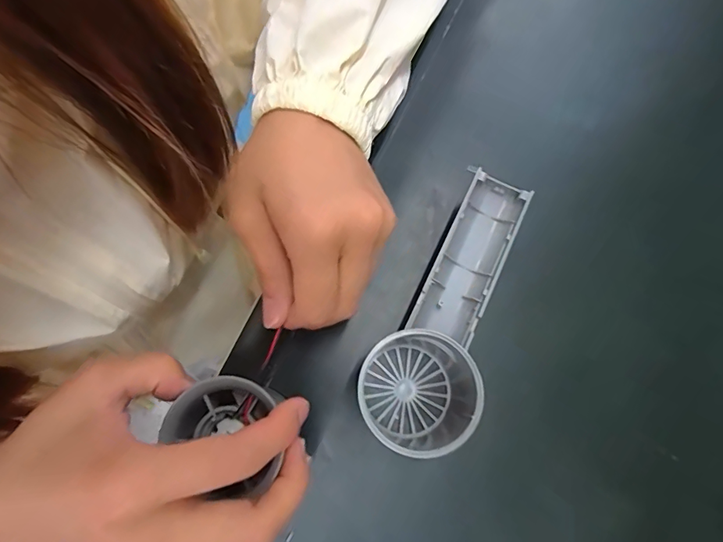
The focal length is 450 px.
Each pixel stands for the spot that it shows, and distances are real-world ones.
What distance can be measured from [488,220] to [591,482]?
157mm

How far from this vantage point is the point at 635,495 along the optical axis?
0.252 metres

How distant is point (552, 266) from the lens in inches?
11.50

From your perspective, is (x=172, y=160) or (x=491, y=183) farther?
(x=491, y=183)

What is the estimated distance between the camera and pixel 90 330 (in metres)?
0.256

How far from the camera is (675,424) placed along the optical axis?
0.261 metres

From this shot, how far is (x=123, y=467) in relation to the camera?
0.160 metres

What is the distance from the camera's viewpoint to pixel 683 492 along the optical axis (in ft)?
0.826

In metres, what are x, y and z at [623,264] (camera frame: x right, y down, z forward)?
(0.163, -0.004, 0.289)

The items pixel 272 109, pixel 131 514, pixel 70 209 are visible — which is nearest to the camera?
pixel 131 514

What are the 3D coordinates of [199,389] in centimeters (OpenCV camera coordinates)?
(-7.6, 5.6, 20.8)

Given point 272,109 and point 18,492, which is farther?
point 272,109

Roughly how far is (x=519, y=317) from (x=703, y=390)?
105 mm

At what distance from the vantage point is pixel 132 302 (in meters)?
0.262

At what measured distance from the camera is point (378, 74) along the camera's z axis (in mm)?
230

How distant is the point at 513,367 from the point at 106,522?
8.70 inches

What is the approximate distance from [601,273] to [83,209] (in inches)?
12.07

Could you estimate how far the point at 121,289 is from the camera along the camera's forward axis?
0.257m

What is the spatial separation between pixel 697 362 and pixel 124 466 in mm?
299

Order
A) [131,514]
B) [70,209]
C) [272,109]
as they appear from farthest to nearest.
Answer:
[70,209] > [272,109] > [131,514]

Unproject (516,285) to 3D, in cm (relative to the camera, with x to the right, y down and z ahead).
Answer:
(9.8, 0.9, 29.1)

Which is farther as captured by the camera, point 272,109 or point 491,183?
point 491,183

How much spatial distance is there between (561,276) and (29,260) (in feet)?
1.006
